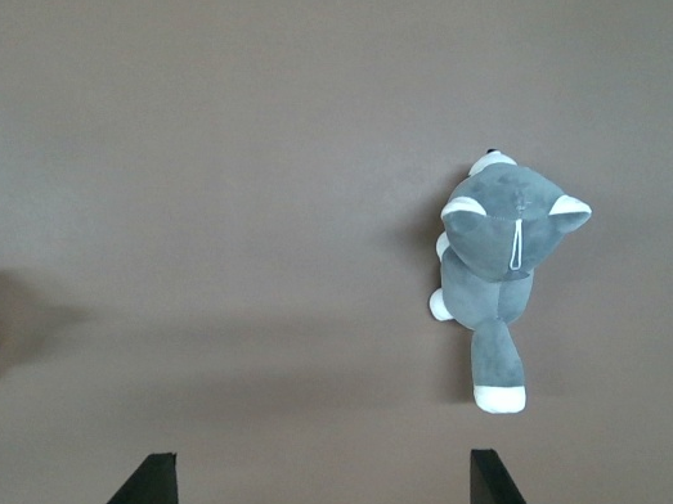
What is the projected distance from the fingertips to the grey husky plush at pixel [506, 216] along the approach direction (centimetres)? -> Something like 30.6 cm.
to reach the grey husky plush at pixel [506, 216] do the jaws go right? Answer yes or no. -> yes
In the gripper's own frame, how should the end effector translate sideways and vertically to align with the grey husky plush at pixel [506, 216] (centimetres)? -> Shift 15.2 cm to the right and 8.1 cm up.
